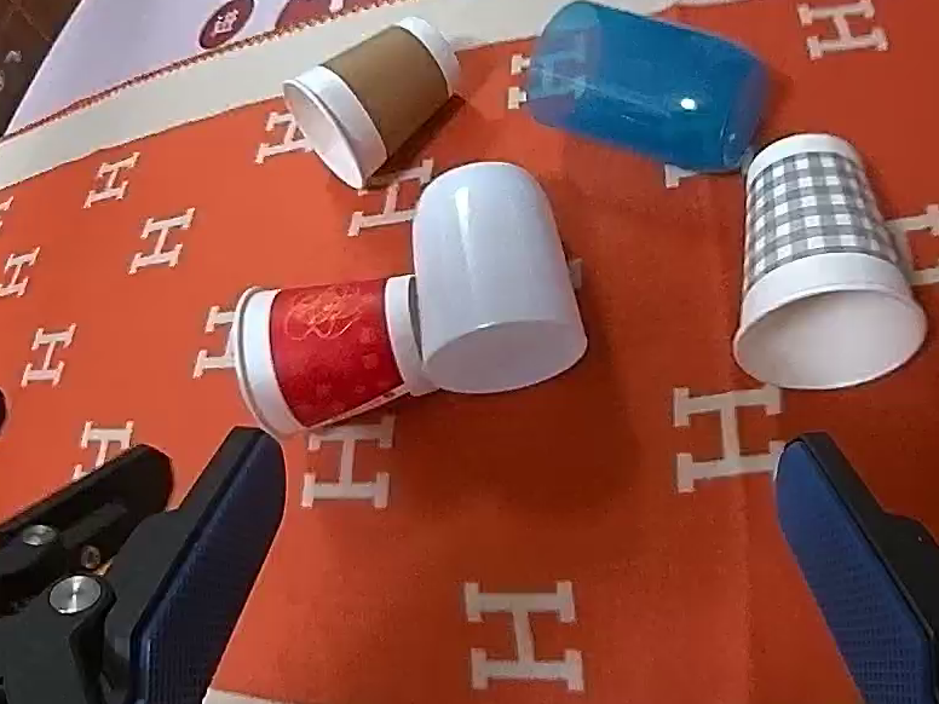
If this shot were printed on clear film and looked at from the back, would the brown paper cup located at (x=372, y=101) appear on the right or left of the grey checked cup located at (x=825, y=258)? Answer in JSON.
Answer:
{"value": "right"}
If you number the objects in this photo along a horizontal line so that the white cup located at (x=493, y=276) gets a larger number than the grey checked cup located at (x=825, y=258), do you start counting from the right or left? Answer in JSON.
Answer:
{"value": "right"}
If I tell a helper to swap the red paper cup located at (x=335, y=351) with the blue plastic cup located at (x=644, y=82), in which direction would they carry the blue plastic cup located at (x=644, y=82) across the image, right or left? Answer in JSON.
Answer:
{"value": "left"}
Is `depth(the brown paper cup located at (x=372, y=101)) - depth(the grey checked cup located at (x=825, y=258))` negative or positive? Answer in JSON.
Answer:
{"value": "positive"}
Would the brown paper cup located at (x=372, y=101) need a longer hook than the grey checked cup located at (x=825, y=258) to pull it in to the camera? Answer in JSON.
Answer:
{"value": "yes"}
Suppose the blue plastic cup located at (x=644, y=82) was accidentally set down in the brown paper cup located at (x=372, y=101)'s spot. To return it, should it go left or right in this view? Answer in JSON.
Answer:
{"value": "right"}
